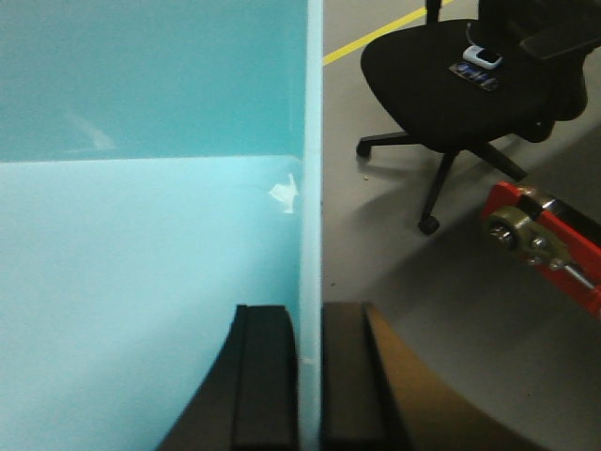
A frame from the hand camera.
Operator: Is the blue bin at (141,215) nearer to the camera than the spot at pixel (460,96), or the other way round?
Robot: the blue bin at (141,215)
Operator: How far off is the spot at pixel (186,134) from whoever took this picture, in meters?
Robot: about 0.261 m
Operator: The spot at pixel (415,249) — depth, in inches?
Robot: about 53.4 in
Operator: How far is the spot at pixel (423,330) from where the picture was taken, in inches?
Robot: about 45.0 in
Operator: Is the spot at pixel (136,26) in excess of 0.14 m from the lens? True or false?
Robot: true
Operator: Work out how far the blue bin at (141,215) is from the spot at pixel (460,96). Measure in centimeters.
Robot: about 133.9 cm
